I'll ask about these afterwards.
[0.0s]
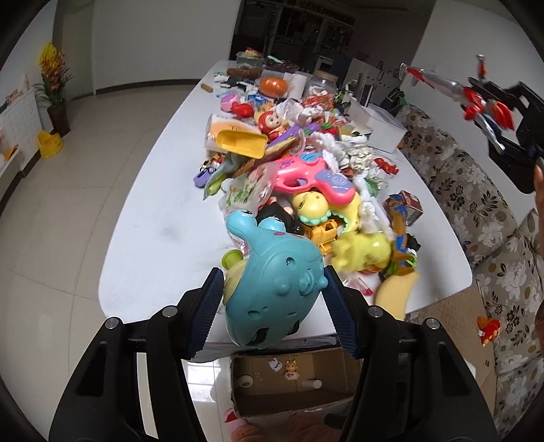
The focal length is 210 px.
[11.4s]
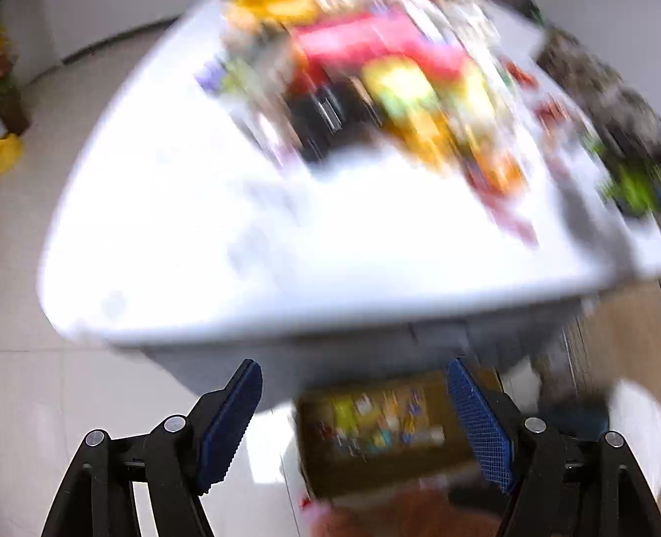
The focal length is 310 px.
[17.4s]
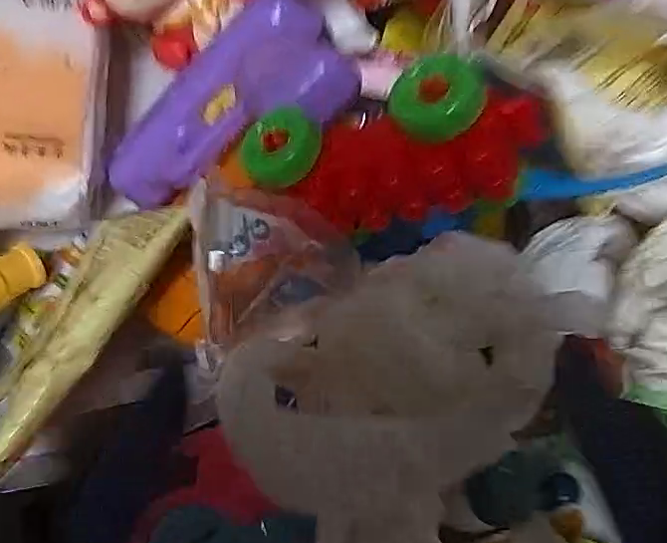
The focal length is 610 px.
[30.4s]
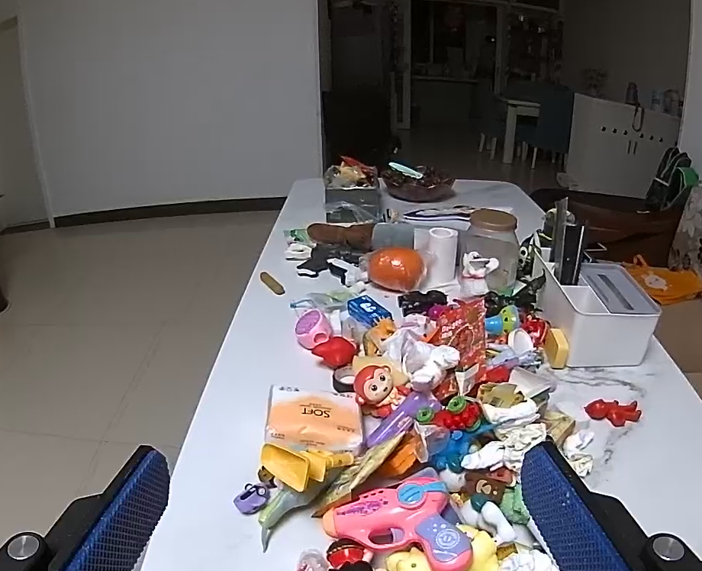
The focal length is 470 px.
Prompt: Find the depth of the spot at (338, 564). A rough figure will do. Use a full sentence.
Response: In camera coordinates, the spot at (338, 564) has a depth of 38 centimeters.

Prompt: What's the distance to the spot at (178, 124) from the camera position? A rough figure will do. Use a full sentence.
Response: The distance between the lens and the spot at (178, 124) is 326 centimeters.

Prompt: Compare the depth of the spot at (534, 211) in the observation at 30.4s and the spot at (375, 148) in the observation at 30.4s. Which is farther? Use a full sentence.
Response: Measured from the camera, the farther of the spot at (534, 211) in the observation at 30.4s and the spot at (375, 148) in the observation at 30.4s is the spot at (375, 148) in the observation at 30.4s.

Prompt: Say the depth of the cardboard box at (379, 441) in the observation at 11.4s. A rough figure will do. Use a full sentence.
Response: Looking through the camera, the cardboard box at (379, 441) in the observation at 11.4s is about 75 centimeters away.

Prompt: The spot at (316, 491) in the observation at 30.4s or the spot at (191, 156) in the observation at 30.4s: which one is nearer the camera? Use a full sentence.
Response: The nearer to the camera, of the spot at (316, 491) in the observation at 30.4s and the spot at (191, 156) in the observation at 30.4s, is the spot at (316, 491) in the observation at 30.4s.

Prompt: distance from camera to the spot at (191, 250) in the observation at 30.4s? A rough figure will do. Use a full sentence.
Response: The image puts the spot at (191, 250) in the observation at 30.4s at a depth of 296 centimeters.

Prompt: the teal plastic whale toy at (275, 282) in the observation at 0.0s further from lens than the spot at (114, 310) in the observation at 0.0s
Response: no

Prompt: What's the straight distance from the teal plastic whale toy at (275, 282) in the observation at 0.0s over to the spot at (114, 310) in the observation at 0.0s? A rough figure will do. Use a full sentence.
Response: The distance separating the teal plastic whale toy at (275, 282) in the observation at 0.0s and the spot at (114, 310) in the observation at 0.0s is roughly 23 centimeters.

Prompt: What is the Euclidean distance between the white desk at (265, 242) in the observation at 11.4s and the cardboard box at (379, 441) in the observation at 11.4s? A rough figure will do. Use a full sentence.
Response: The segment joining the white desk at (265, 242) in the observation at 11.4s and the cardboard box at (379, 441) in the observation at 11.4s has a length of 78 centimeters.

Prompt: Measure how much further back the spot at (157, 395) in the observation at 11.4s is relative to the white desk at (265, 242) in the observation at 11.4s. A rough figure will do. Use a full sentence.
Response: The depth offset of the spot at (157, 395) in the observation at 11.4s relative to the white desk at (265, 242) in the observation at 11.4s is 58 centimeters.

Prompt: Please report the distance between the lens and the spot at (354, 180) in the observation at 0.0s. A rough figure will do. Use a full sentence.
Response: The spot at (354, 180) in the observation at 0.0s appears at a camera distance of 30 centimeters.

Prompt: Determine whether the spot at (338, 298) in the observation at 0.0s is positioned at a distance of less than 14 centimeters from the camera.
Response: yes

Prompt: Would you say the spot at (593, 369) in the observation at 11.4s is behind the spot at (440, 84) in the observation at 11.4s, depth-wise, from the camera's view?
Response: yes

